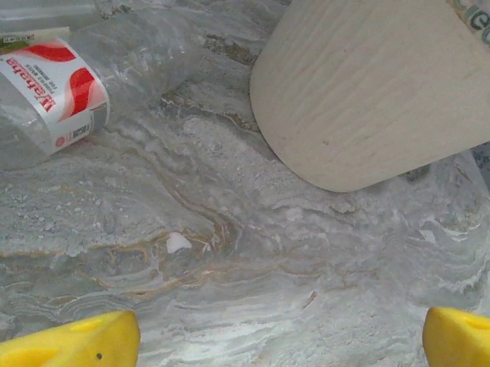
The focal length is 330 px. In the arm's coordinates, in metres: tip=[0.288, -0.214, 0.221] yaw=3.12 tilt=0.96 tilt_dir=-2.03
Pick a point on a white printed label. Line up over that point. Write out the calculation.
White printed label: pixel (47, 72)
Spot straight below the gripper: (144, 336)
Gap right in the image ~ -0.098 m
Gap up in the image ~ 0.162 m
Image right, in the arm's axes = (cos(yaw), sin(yaw)) = (cos(3.12), sin(3.12)) = (-1.000, 0.022)
Image up, in the arm's axes = (-sin(yaw), cos(yaw)) = (-0.022, -1.000)
Move = gap right * image right + gap up * image up = -0.098 * (-1.000, 0.022) + 0.162 * (-0.022, -1.000) = (0.094, -0.164) m
Goal = tip + move = (0.288, -0.214) + (0.094, -0.164) = (0.382, -0.378) m
Length of the move = sqrt(0.094**2 + (-0.164)**2) = 0.189 m
Already lined up (within 0.02 m)? 0.189 >= 0.02, so no
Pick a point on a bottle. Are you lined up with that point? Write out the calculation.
Bottle: pixel (64, 89)
Spot straight below the gripper: (144, 336)
Gap right in the image ~ -0.085 m
Gap up in the image ~ 0.154 m
Image right, in the arm's axes = (cos(yaw), sin(yaw)) = (cos(3.12), sin(3.12)) = (-1.000, 0.022)
Image up, in the arm's axes = (-sin(yaw), cos(yaw)) = (-0.022, -1.000)
Move = gap right * image right + gap up * image up = -0.085 * (-1.000, 0.022) + 0.154 * (-0.022, -1.000) = (0.082, -0.156) m
Goal = tip + move = (0.288, -0.214) + (0.082, -0.156) = (0.370, -0.370) m
Length of the move = sqrt(0.082**2 + (-0.156)**2) = 0.176 m
Lined up (within 0.02 m)? 0.176 >= 0.02, so no
